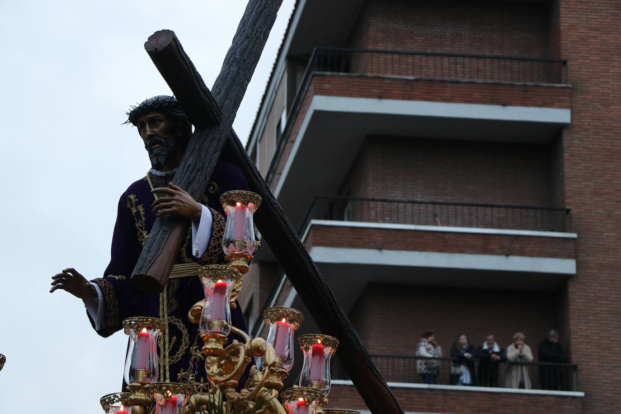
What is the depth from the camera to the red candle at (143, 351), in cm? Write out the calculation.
Edges: (144, 327), (142, 370)
True span parallel to the image plane ~ 24.7 cm
Apparent span = sqrt((144 - 142)**2 + (370 - 327)**2) = 43 px
Focal length ~ 2210 px
Distance from the camera = focal length * true span / apparent span = 2210 * 24.7 / 43 = 1269.5 cm
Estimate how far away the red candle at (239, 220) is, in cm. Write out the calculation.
Edges: (238, 205), (241, 239)
True span parallel to the image plane ~ 21.6 cm
Apparent span = sqrt((241 - 238)**2 + (239 - 205)**2) = 34 px
Distance from the camera = focal length * true span / apparent span = 2210 * 21.6 / 34 = 1404.0 cm
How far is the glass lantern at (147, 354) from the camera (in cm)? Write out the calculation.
Edges: (145, 317), (145, 383)
True span parallel to the image plane ~ 38.6 cm
Apparent span = 383 - 317 = 66 px
Distance from the camera = focal length * true span / apparent span = 2210 * 38.6 / 66 = 1292.5 cm
